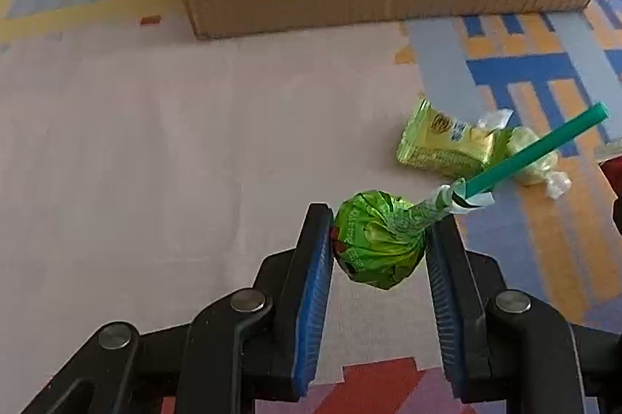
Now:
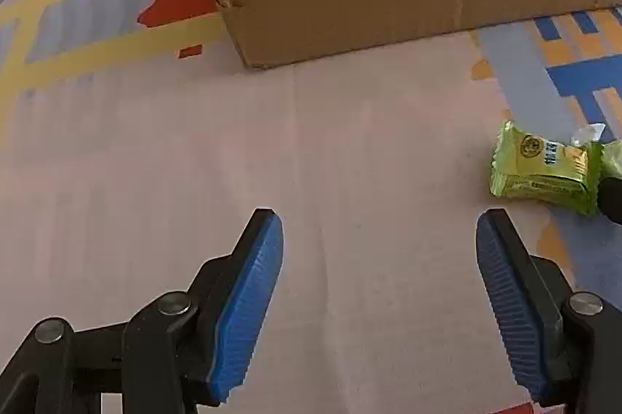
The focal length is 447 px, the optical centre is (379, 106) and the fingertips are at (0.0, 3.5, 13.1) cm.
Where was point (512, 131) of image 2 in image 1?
[426, 109]
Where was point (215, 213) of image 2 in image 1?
[152, 159]
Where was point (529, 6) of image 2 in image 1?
[457, 3]
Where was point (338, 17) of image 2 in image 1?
out of view
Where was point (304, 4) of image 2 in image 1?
out of view
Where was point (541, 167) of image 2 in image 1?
[447, 142]
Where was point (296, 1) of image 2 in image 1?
out of view
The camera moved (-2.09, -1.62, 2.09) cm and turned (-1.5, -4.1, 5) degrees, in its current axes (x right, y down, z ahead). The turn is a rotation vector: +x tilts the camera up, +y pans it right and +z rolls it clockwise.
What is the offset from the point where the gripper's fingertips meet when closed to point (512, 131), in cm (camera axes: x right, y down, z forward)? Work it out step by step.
In image 1: (426, 109)
Lens distortion: too large to triangulate
Depth by eye ≈ 16.8 cm
Right of the camera ≈ 5.2 cm
Down from the camera ≈ 1.0 cm
From the fingertips = (right, down, depth) - fingertips = (5.2, 1.0, 16.8) - (0.0, 3.5, 13.1) = (5.2, -2.5, 3.7) cm
Between the fingers? no
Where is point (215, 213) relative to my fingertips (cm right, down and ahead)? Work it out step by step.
In image 1: (152, 159)
Lens distortion: large, but it mostly cancels out here
Corrected for the turn = (152, 159) rotated by (1.5, 4.1, -5) degrees = (196, 163)
Disparity in y = 163 - 213 = -50 px
Pixels from centre = 163 - 106 = 57 px
Depth = (focal length × move down - pixels from centre × move ahead) / disparity = (447 × (-1.62) - 57 × 2.09) / (-50) = (-724.14 - 119.13) / (-50) = -843.27 / (-50) = 16.9 cm
Right of the camera ≈ -6.6 cm
Down from the camera ≈ 4.3 cm
From the fingertips = (right, down, depth) - fingertips = (-6.6, 4.3, 16.9) - (0.0, 3.5, 13.1) = (-6.6, 0.8, 3.8) cm
Between the fingers? no
